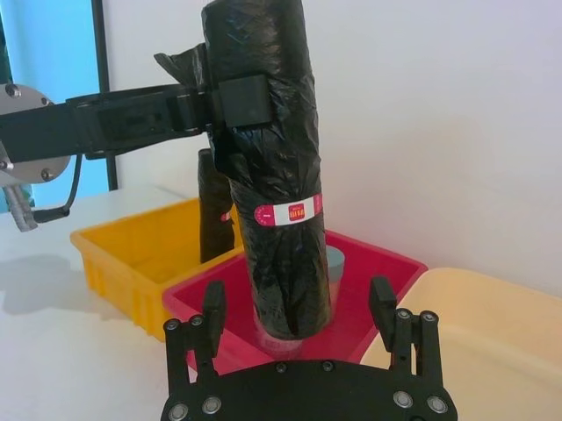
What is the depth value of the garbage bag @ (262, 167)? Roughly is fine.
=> 15 centimeters
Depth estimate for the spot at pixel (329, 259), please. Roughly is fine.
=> 37 centimeters
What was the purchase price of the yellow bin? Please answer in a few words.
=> The photo cannot tell.
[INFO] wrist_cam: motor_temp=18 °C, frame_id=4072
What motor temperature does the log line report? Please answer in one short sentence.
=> The log line reports a motor temperature of 18 °C.
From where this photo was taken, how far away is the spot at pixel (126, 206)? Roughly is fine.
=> 65 centimeters
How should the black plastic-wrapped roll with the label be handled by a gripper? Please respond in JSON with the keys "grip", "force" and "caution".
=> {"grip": "close the fingers evenly around the sides of the roll", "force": "gentle but firm", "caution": "avoid tearing the thin plastic or peeling off the label"}
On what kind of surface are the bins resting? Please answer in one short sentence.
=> The bins are resting on a white surface beside a pale wall.
